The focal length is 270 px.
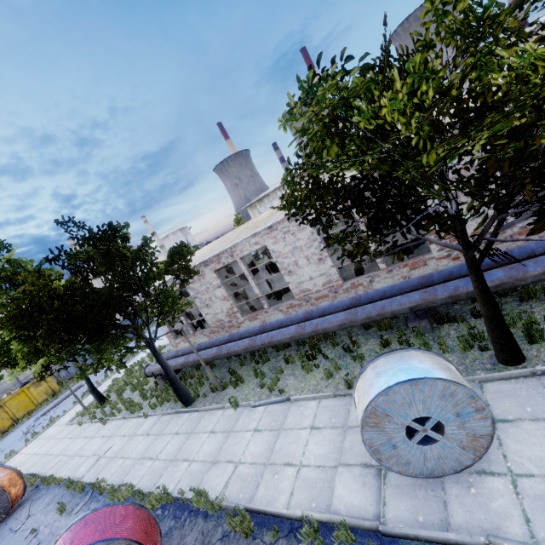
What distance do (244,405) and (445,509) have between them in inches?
257

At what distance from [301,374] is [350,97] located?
28.1 feet

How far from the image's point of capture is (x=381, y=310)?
8555 millimetres

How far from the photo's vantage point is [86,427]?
15820 millimetres

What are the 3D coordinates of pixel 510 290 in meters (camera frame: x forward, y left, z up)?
(7.92, -6.92, -0.53)

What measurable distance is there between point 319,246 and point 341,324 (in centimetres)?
404

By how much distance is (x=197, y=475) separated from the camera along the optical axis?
782cm

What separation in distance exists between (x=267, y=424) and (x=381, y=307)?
5008mm

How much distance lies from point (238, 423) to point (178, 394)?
3953 mm

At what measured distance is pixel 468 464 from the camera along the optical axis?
15.2 feet

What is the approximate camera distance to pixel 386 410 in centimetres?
455

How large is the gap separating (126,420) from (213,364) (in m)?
5.11

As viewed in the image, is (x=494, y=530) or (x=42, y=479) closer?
(x=494, y=530)

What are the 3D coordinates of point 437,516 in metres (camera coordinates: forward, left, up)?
(4.34, -2.62, -3.88)

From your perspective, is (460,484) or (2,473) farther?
(2,473)

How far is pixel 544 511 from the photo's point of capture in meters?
3.81

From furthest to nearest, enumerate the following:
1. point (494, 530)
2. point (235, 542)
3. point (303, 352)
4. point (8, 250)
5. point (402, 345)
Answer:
point (8, 250)
point (303, 352)
point (402, 345)
point (235, 542)
point (494, 530)

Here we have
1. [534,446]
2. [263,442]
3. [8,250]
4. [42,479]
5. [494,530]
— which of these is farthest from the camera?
[8,250]

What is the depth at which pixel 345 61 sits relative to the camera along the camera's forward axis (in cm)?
432

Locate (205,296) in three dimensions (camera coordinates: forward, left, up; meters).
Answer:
(16.03, 3.93, -1.43)

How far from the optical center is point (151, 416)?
1260 cm

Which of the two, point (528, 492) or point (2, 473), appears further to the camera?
point (2, 473)

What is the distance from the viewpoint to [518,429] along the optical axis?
484cm
